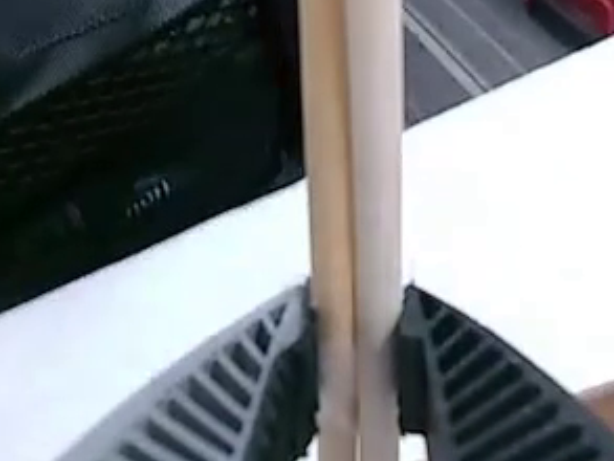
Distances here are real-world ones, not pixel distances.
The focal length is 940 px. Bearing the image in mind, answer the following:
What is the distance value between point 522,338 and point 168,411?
0.300m

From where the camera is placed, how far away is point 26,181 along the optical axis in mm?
785

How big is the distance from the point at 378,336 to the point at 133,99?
0.666 meters

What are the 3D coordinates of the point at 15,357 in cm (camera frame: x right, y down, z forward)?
(-13.1, 5.6, 45.1)

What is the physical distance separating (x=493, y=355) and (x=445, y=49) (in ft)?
4.961

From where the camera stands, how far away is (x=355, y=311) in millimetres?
128

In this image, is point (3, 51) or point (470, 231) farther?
point (3, 51)

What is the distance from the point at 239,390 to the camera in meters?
0.108

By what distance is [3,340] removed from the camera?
1.511 ft

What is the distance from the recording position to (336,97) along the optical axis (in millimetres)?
115

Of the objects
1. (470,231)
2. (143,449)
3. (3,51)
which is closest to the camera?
(143,449)

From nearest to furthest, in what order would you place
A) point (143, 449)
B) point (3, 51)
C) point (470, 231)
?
point (143, 449) → point (470, 231) → point (3, 51)

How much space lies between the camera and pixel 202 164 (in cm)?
82.9

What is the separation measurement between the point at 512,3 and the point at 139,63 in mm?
1033

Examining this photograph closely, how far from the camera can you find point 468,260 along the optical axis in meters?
0.417

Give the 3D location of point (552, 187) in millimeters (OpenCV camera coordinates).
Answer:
(114, -20, 433)

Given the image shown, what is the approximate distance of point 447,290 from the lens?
1.350 ft

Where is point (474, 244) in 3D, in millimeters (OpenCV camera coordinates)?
(75, 6, 422)

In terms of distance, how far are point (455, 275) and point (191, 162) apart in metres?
0.448

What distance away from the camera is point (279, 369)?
11.3 centimetres

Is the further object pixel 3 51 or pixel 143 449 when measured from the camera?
pixel 3 51
